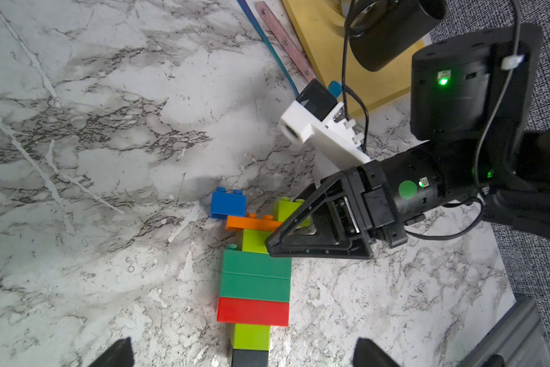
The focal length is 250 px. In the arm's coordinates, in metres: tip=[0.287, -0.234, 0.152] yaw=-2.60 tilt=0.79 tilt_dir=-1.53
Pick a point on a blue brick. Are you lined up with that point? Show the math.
Blue brick: at (228, 204)
Going straight down, the gripper lands at: (171, 303)
Offset right in the image: about 0.044 m
Offset up in the image: about 0.083 m
Image right, in the arm's axes = (cos(yaw), sin(yaw)) = (cos(-2.60), sin(-2.60)) = (-0.857, -0.516)
Image up, in the arm's axes = (-sin(yaw), cos(yaw)) = (0.516, -0.857)
Move = offset right * image right + offset up * image up = 0.044 * (-0.857, -0.516) + 0.083 * (0.516, -0.857) = (0.005, -0.094) m
Goal = tip + move = (0.287, -0.234) + (0.005, -0.094) = (0.292, -0.328) m
Distance to move = sqrt(0.005^2 + (-0.094)^2) = 0.094 m
Lined up (within 0.02 m)? 0.094 >= 0.02, so no
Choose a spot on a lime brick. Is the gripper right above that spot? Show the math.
Lime brick: at (249, 336)
Going straight down, the gripper lands at: (171, 303)
Offset right in the image: about 0.064 m
Offset up in the image: about -0.026 m
Image right, in the arm's axes = (cos(yaw), sin(yaw)) = (cos(-2.60), sin(-2.60)) = (-0.857, -0.516)
Image up, in the arm's axes = (-sin(yaw), cos(yaw)) = (0.516, -0.857)
Move = offset right * image right + offset up * image up = 0.064 * (-0.857, -0.516) + (-0.026) * (0.516, -0.857) = (-0.068, -0.011) m
Goal = tip + move = (0.287, -0.234) + (-0.068, -0.011) = (0.219, -0.245) m
Distance to move = sqrt((-0.068)^2 + (-0.011)^2) = 0.069 m
Lined up (within 0.02 m)? 0.069 >= 0.02, so no
